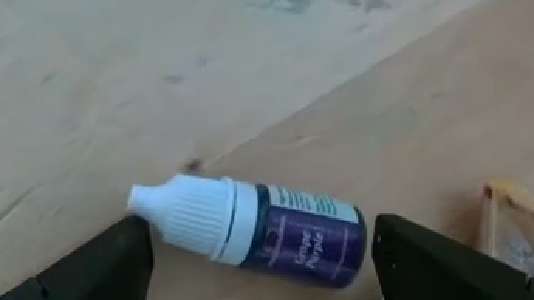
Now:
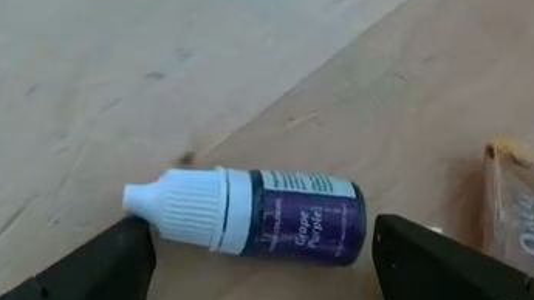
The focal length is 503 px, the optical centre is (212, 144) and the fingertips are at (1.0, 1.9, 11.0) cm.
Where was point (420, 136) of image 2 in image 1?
[422, 170]
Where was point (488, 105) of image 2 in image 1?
[488, 148]
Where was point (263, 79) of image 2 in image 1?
[277, 96]
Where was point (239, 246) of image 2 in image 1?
[239, 258]
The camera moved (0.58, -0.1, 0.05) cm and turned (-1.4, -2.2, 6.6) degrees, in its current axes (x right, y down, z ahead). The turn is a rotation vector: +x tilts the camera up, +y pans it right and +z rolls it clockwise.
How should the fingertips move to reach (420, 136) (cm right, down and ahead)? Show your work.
Same point in image 1: (422, 170)
Lens distortion: small
Corrected for the turn = (422, 170) rotated by (1.4, 2.2, -6.6) degrees = (446, 132)
Disparity in x = 446 - 420 = 26 px
Pixels from centre = 446 - 212 = 234 px
Depth = (focal length × move right - pixels from centre × move ahead) / disparity = (503 × 0.58 - 234 × 0.05) / 26 = (291.74 - 11.7) / 26 = 280.04 / 26 = 10.8 cm
Right of the camera = (x - centre x) × depth / focal length = (420 - 212) × 10.8 / 503 = 4.5 cm
Down from the camera = (y - centre y) × depth / focal length = (136 - 144) × 10.8 / 503 = -0.2 cm
From the fingertips = (right, down, depth) - fingertips = (4.5, -0.2, 10.8) - (1.0, 1.9, 11.0) = (3.5, -2.1, -0.2) cm
Between the fingers? no
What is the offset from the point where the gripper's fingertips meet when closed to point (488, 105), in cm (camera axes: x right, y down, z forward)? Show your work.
Same point in image 1: (488, 148)
Lens distortion: small
Corrected for the turn = (488, 148) rotated by (1.4, 2.2, -6.6) degrees = (512, 102)
Disparity in x = 512 - 488 = 24 px
Pixels from centre = 512 - 212 = 300 px
Depth = (focal length × move right - pixels from centre × move ahead) / disparity = (503 × 0.58 - 300 × 0.05) / 24 = (291.74 - 15) / 24 = 276.74 / 24 = 11.5 cm
Right of the camera = (x - centre x) × depth / focal length = (488 - 212) × 11.5 / 503 = 6.3 cm
Down from the camera = (y - centre y) × depth / focal length = (105 - 144) × 11.5 / 503 = -0.9 cm
From the fingertips = (right, down, depth) - fingertips = (6.3, -0.9, 11.5) - (1.0, 1.9, 11.0) = (5.3, -2.8, 0.5) cm
Between the fingers? no
